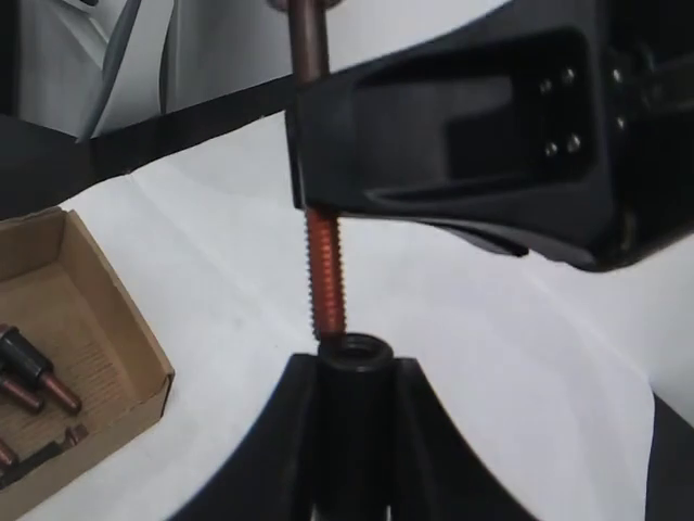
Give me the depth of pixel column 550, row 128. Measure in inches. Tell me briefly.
Estimated at 4.9 in.
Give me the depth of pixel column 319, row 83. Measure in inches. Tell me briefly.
Estimated at 4.6 in.
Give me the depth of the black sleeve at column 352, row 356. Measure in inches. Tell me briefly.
Estimated at 4.2 in.
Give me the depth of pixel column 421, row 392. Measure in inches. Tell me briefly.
Estimated at 4.0 in.
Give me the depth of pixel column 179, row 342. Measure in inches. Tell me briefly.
Estimated at 15.6 in.
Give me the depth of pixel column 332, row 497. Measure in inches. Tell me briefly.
Estimated at 4.1 in.
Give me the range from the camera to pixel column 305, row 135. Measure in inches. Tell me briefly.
Its depth is about 4.7 in.
